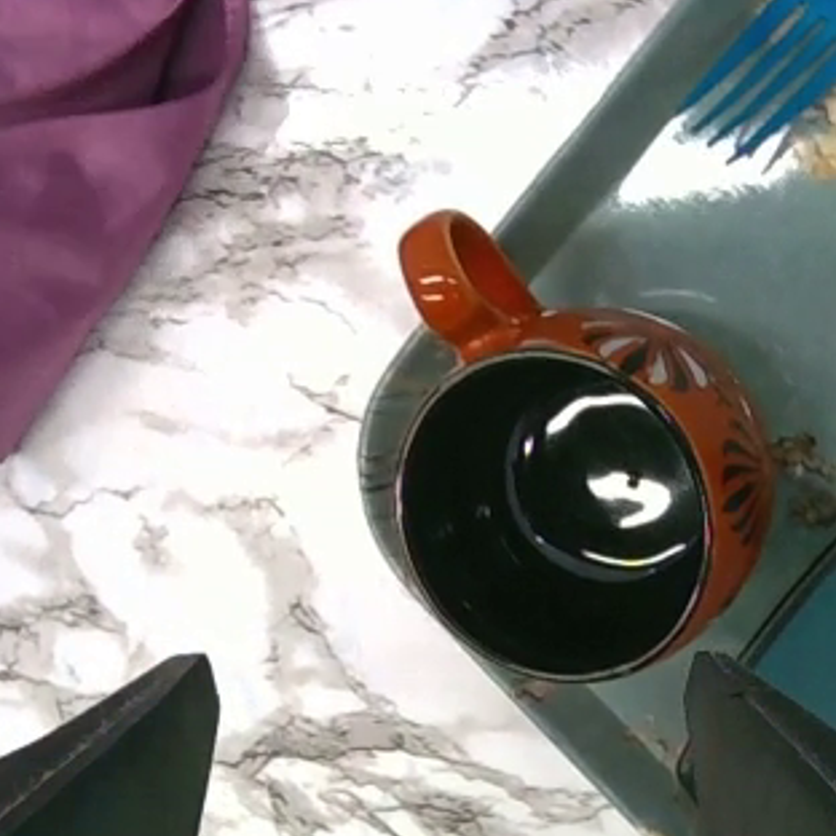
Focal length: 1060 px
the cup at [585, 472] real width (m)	0.078
